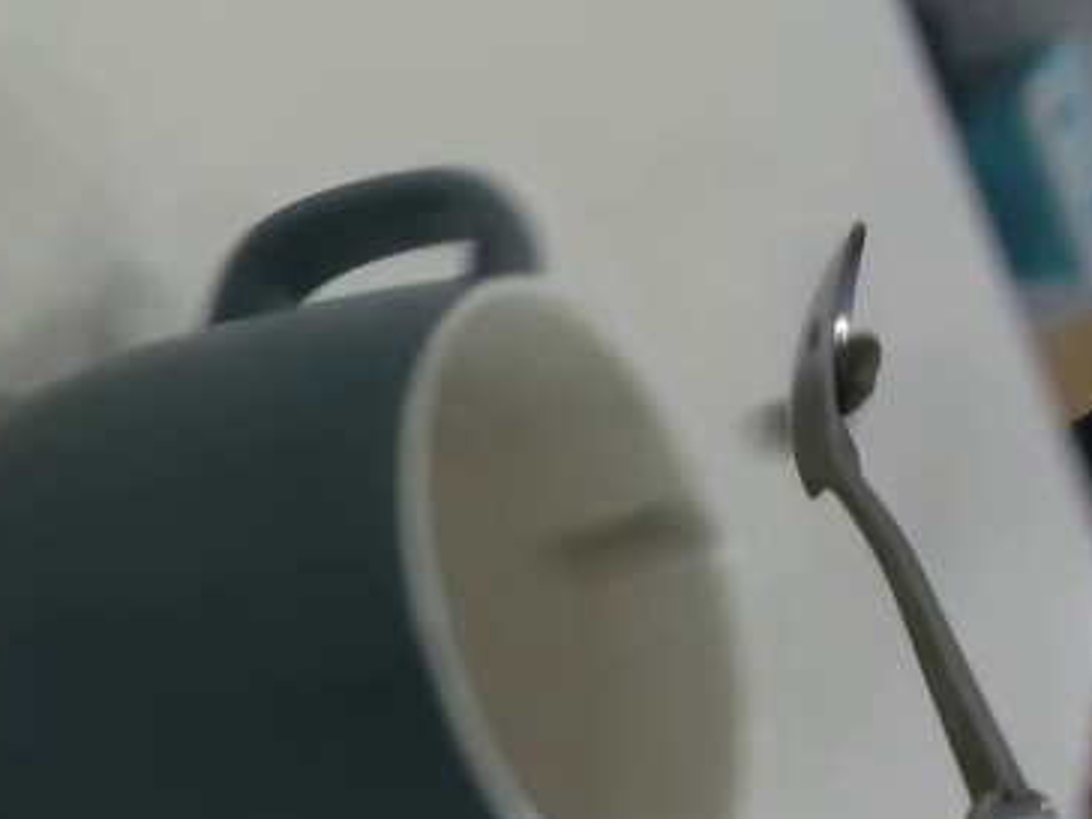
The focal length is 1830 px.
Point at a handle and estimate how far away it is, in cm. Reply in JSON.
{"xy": [343, 229], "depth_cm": 27.0}
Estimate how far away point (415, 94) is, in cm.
41.5
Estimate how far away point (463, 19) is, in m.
0.443
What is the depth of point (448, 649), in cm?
20.4
